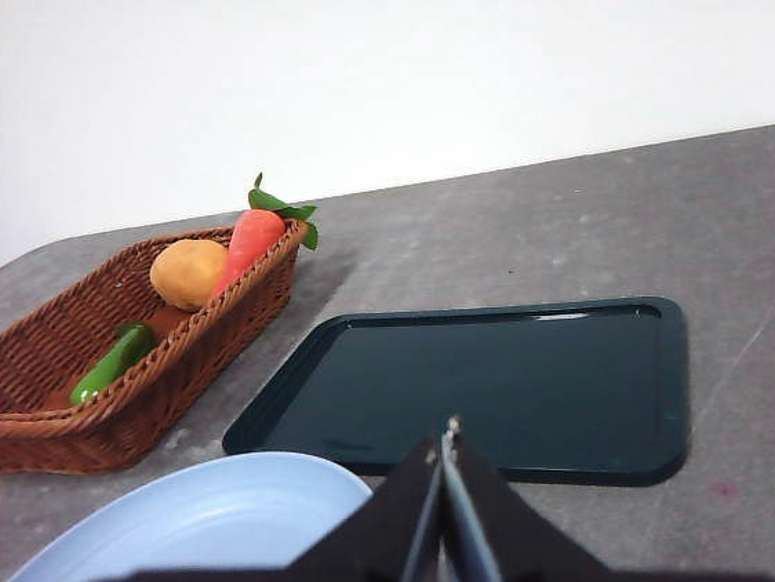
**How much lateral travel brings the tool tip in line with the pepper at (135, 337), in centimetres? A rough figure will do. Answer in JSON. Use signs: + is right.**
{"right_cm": -23}

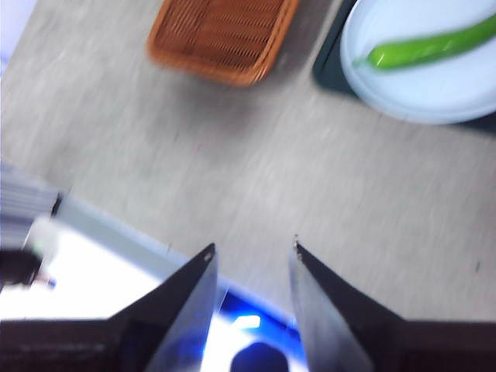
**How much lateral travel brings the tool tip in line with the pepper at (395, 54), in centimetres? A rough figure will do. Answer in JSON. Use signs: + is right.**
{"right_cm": 15}

